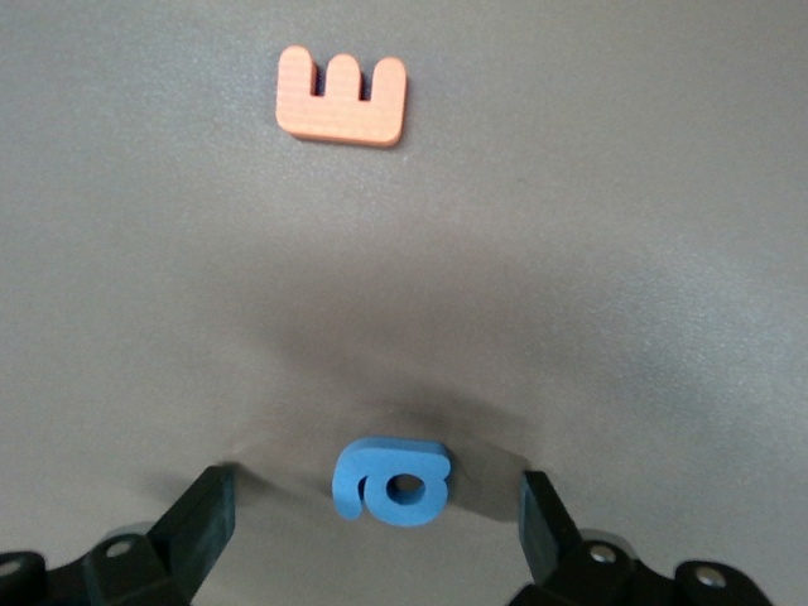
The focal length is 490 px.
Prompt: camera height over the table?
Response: It's 13.6 cm up.

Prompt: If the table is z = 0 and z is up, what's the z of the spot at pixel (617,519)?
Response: It's 0.0 cm up.

